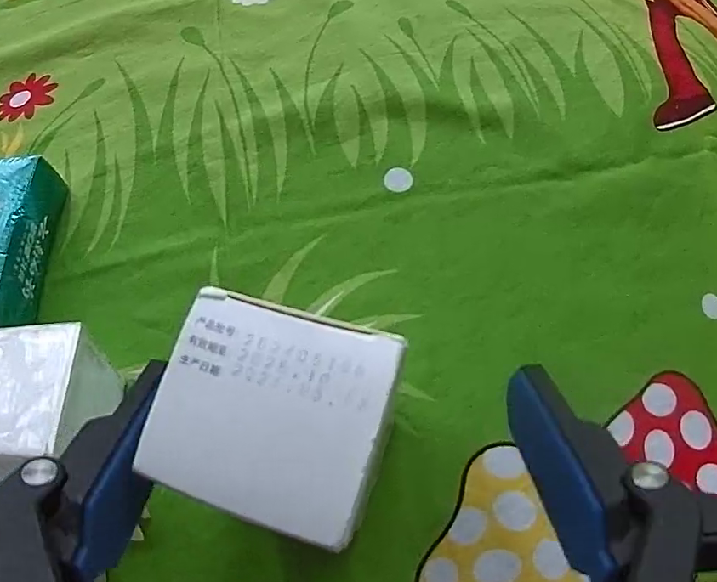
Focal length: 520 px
Need to know the nearer one: point (x=42, y=496) or point (x=165, y=46).
Answer:
point (x=42, y=496)
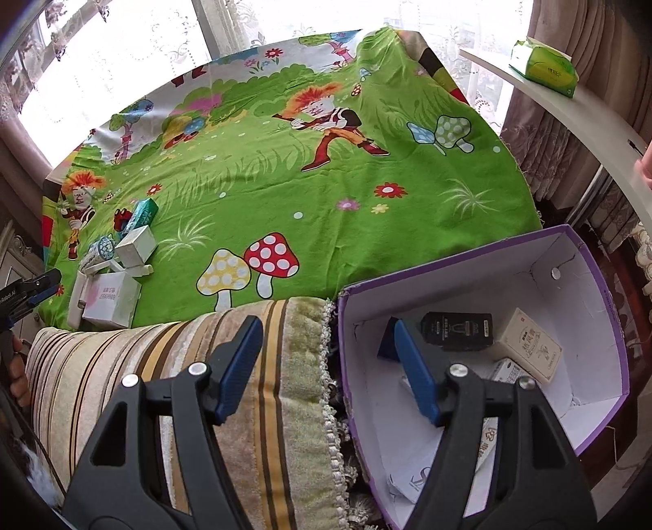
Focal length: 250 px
Need to know the nearer one: point (x=331, y=183) or point (x=407, y=327).
Answer:
point (x=407, y=327)
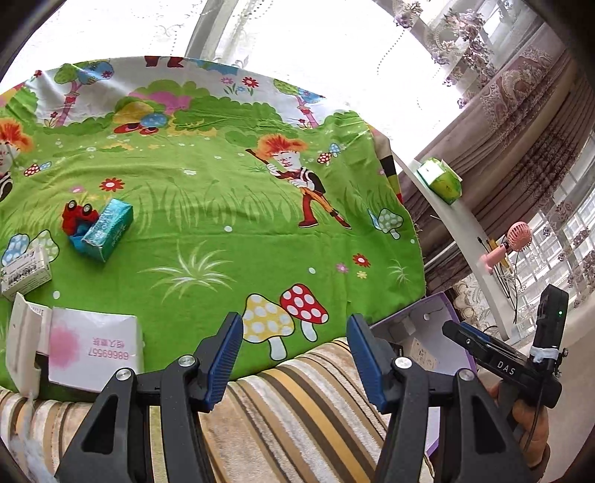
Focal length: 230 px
Need to know the nearer one: point (x=385, y=162) or point (x=295, y=418).
Answer:
point (x=295, y=418)
